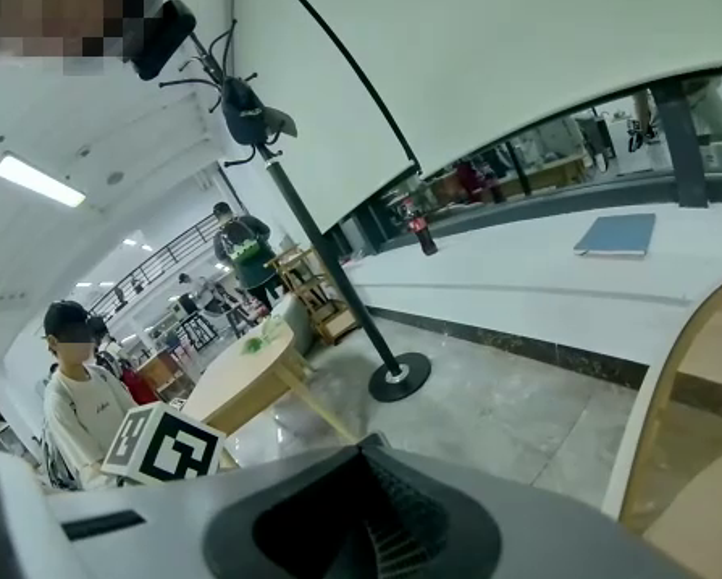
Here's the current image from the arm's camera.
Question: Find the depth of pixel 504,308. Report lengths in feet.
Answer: 2.3

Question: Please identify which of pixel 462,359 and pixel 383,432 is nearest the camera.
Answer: pixel 383,432

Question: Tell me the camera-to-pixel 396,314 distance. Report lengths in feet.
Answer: 4.9

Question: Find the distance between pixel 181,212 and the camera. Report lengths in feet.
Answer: 12.4

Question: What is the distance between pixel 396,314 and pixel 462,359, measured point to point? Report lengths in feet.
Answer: 2.1

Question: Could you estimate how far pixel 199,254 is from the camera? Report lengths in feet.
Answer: 12.6

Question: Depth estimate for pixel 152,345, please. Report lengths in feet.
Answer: 11.2

